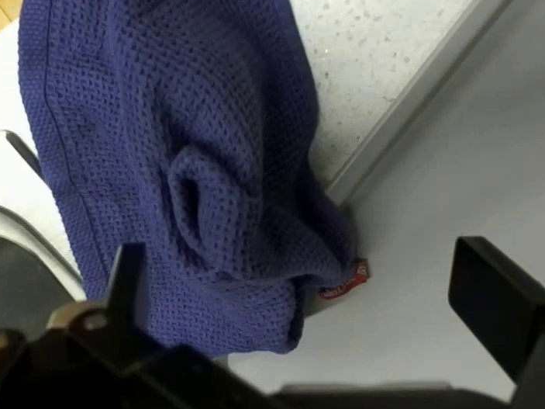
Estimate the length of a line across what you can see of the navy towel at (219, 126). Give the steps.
Actual span ≈ 16.2 cm
Endpoints: (43, 171), (317, 102)
Span in pixels = √((317 − 43)² + (171 − 102)²) = 283 px
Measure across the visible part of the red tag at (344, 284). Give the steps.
Actual span ≈ 3.4 cm
Endpoints: (327, 299), (367, 266)
Span in pixels = √((367 − 327)² + (299 − 266)²) = 52 px
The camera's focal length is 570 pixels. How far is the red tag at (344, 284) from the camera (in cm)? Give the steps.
Distance from the camera = focal length × actual span ÷ span in pixels = 570 × 3.4 ÷ 52 = 37.3 cm
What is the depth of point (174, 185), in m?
0.261
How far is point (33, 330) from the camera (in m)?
0.556
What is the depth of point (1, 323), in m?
0.558
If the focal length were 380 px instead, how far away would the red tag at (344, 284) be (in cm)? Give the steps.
Distance from the camera = focal length × actual span ÷ span in pixels = 380 × 3.4 ÷ 52 = 24.8 cm
